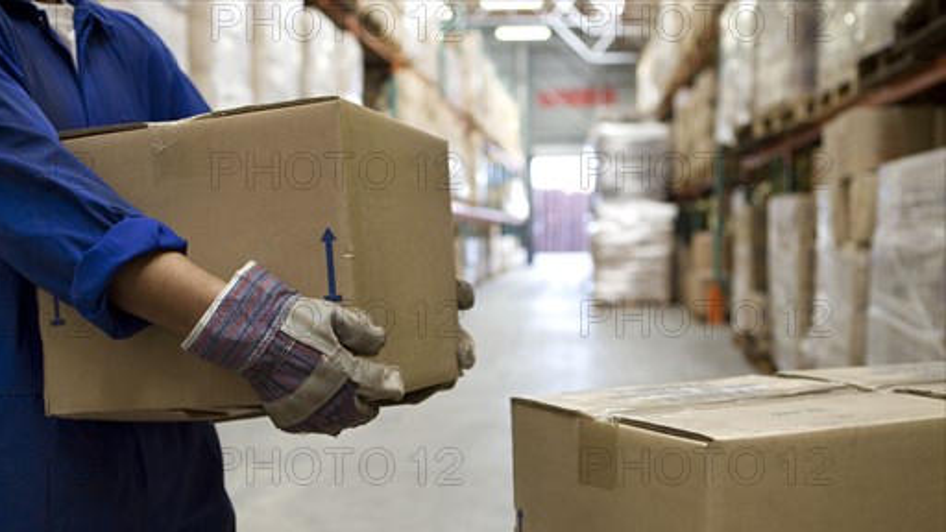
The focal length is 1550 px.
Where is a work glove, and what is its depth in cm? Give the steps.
Pixel: (296, 353)
Edges: (211, 303), (398, 399)
Span in the image = sqrt((398 - 211)**2 + (399 - 303)**2) = 210 px
Actual span ~ 23.0 cm
Distance = focal length * actual span / span in the image = 1550 * 23.0 / 210 = 169.8 cm
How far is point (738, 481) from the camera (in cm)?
181.9
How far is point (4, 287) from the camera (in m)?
1.84
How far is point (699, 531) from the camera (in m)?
1.83
